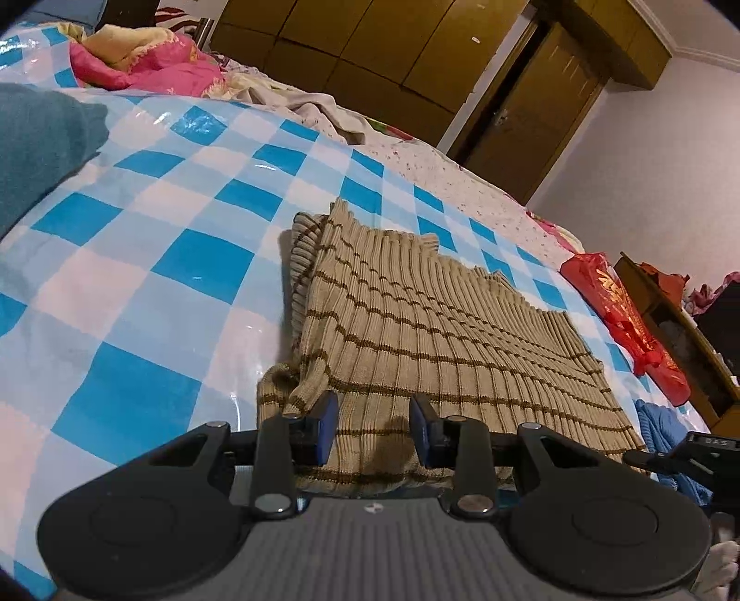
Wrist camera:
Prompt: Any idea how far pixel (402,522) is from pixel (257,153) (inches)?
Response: 15.5

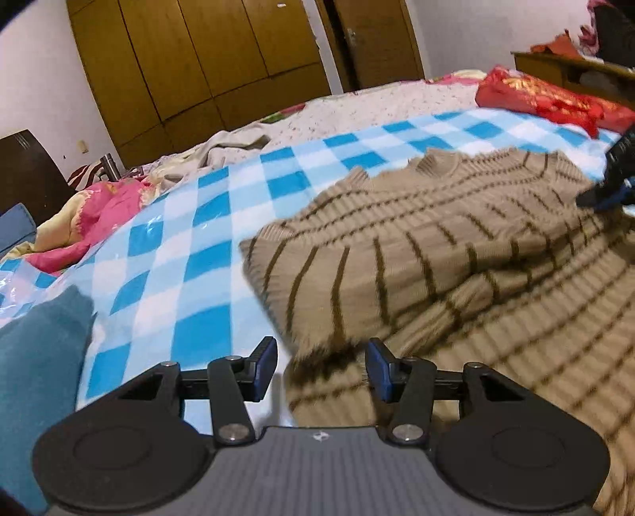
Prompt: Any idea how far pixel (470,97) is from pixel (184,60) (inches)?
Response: 74.1

